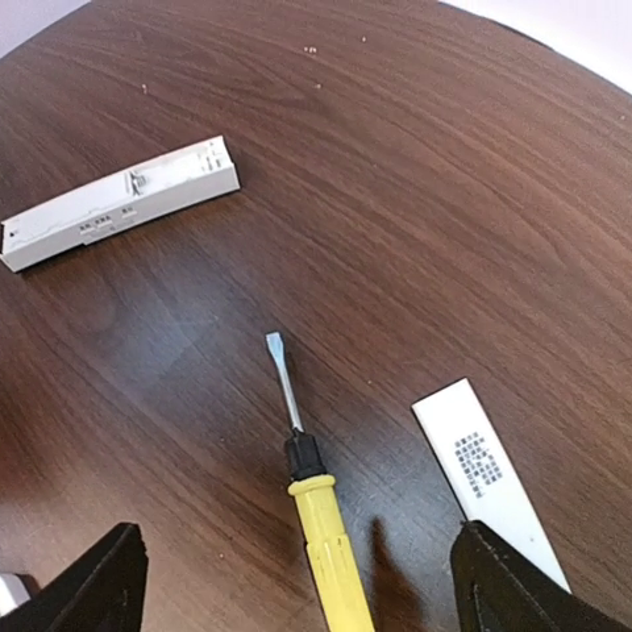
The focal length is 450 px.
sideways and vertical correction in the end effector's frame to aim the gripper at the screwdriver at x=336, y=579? Move the gripper 2 cm to the right and 7 cm down.
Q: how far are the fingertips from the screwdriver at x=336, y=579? 8 cm in a straight line.
